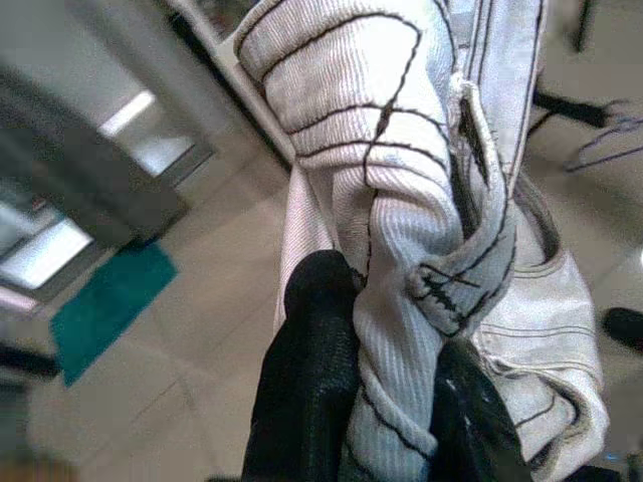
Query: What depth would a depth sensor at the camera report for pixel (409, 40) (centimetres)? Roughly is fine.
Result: 7 cm.
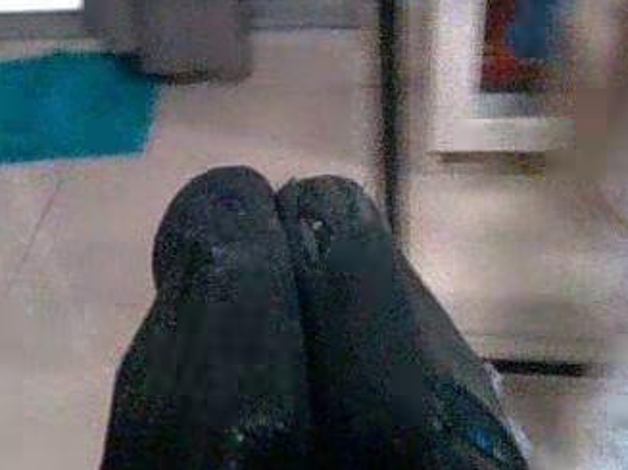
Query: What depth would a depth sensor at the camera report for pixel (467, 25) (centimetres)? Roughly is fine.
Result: 101 cm.
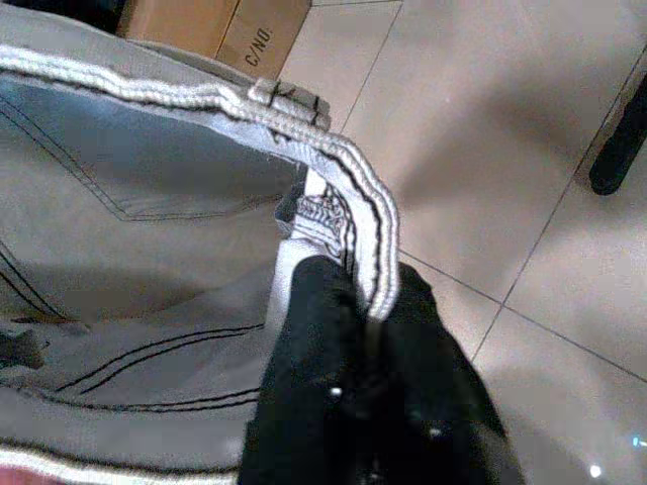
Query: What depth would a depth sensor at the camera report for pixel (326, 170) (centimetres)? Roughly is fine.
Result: 8 cm.
